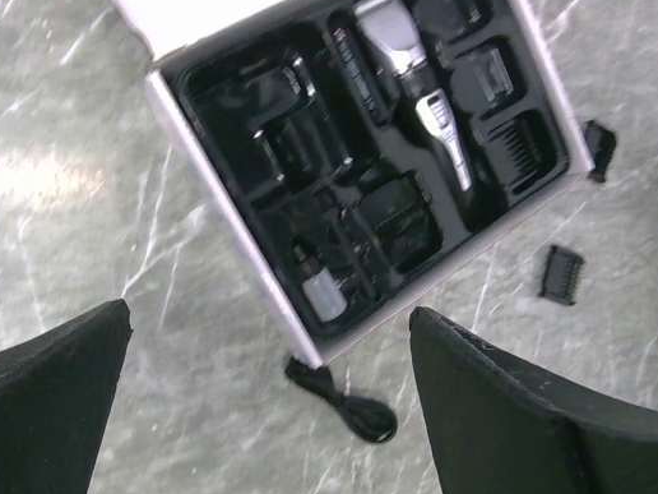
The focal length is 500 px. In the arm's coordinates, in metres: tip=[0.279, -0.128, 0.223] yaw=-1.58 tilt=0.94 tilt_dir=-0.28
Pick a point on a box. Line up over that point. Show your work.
Box: at (287, 92)
Going straight down, the gripper lands at: (174, 282)
Offset right in the picture ≈ 0.071 m
Offset up in the picture ≈ 0.133 m
Picture right, in the arm's axes = (cos(yaw), sin(yaw)) = (cos(-1.58), sin(-1.58)) = (-0.009, -1.000)
Picture up, in the arm's axes = (-sin(yaw), cos(yaw)) = (1.000, -0.009)
Move = offset right * picture right + offset up * picture up = 0.071 * (-0.009, -1.000) + 0.133 * (1.000, -0.009) = (0.132, -0.072) m
New position = tip + move = (0.279, -0.128) + (0.132, -0.072) = (0.411, -0.200) m
Distance to move = sqrt(0.132^2 + (-0.072)^2) = 0.150 m
Lined up already (within 0.02 m)? 0.150 >= 0.02, so no
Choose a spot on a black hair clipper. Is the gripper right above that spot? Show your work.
Black hair clipper: at (387, 26)
Going straight down, the gripper lands at: (174, 282)
Offset right in the picture ≈ 0.135 m
Offset up in the picture ≈ 0.181 m
Picture right, in the arm's axes = (cos(yaw), sin(yaw)) = (cos(-1.58), sin(-1.58)) = (-0.009, -1.000)
Picture up, in the arm's axes = (-sin(yaw), cos(yaw)) = (1.000, -0.009)
Move = offset right * picture right + offset up * picture up = 0.135 * (-0.009, -1.000) + 0.181 * (1.000, -0.009) = (0.180, -0.137) m
New position = tip + move = (0.279, -0.128) + (0.180, -0.137) = (0.459, -0.265) m
Distance to move = sqrt(0.180^2 + (-0.137)^2) = 0.226 m
Lined up (within 0.02 m)? 0.226 >= 0.02, so no
